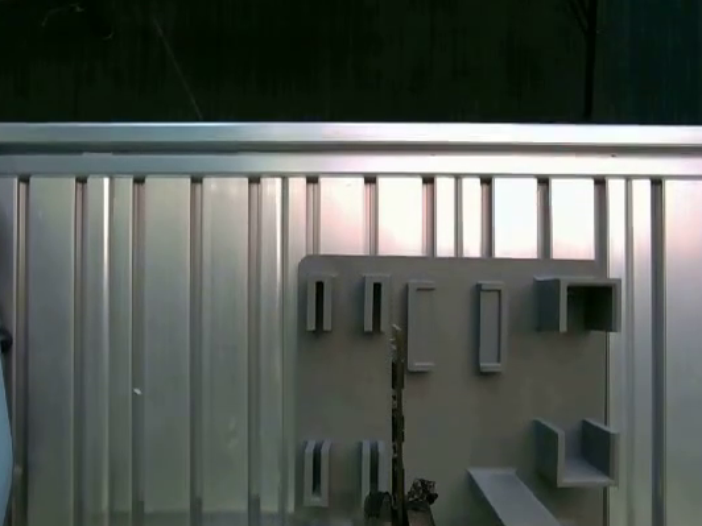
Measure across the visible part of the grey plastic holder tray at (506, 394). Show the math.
Real size ≈ 20.5 cm
Edges: (296, 408), (602, 416)
Size in pixels = √((602 - 296)² + (416 - 408)²) = 306 px
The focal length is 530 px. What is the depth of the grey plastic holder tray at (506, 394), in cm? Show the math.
Depth = focal length × real size / size in pixels = 530 × 20.5 / 306 = 35.5 cm
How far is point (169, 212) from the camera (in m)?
0.353
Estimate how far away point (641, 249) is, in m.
0.358
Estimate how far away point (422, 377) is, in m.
0.347
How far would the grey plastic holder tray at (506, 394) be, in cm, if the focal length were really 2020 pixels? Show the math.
Depth = focal length × real size / size in pixels = 2020 × 20.5 / 306 = 135.3 cm
